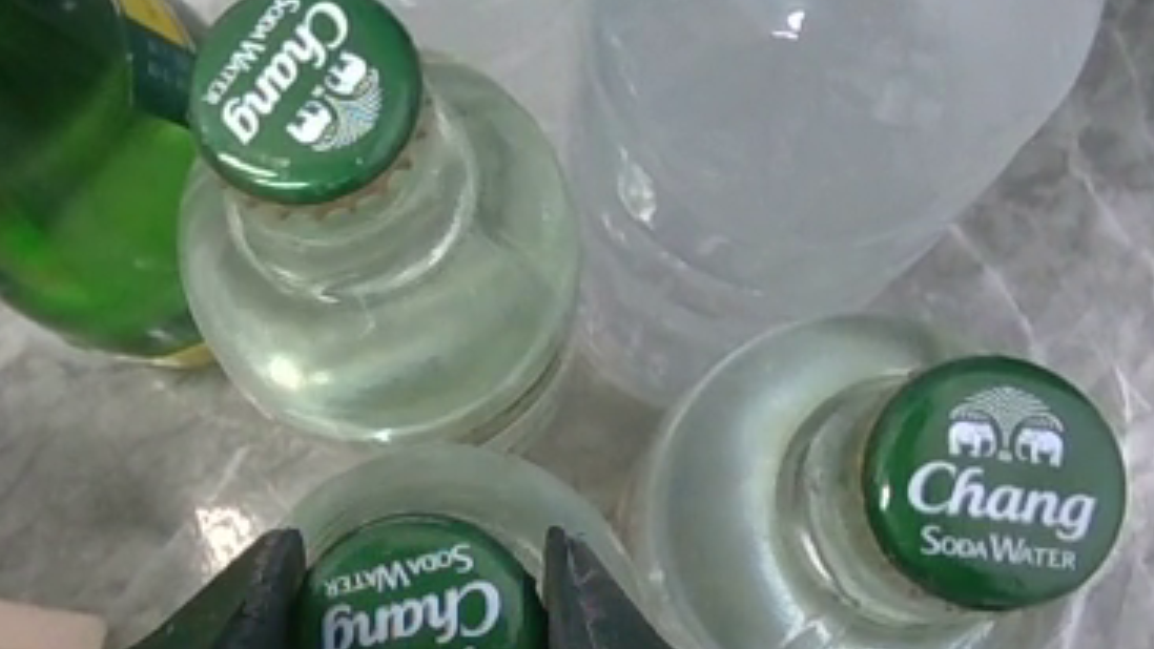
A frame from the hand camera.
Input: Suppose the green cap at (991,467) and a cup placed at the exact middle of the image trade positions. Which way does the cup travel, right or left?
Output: right
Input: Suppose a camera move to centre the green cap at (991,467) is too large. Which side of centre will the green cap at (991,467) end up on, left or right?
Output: left
